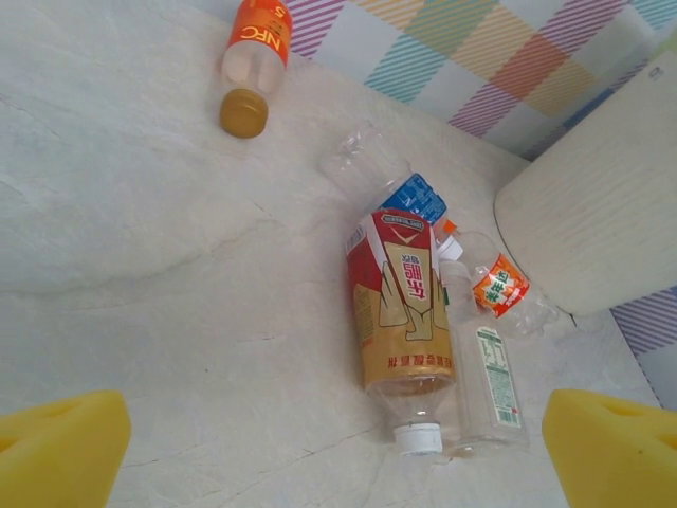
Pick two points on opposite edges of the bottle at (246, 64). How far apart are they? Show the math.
Actual span ≈ 5.7 cm
Opposite edges: (223, 58), (283, 76)
Span in pixels = √((283 - 223)² + (76 - 58)²) = 63 px
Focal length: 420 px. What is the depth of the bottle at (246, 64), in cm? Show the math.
Depth = focal length · actual span / span in pixels = 420 · 5.7 / 63 = 38.0 cm
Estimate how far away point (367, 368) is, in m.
0.291
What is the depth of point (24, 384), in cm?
20.2
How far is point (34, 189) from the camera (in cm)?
25.2
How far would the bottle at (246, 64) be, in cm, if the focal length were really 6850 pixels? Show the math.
Depth = focal length · actual span / span in pixels = 6850 · 5.7 / 63 = 619.8 cm
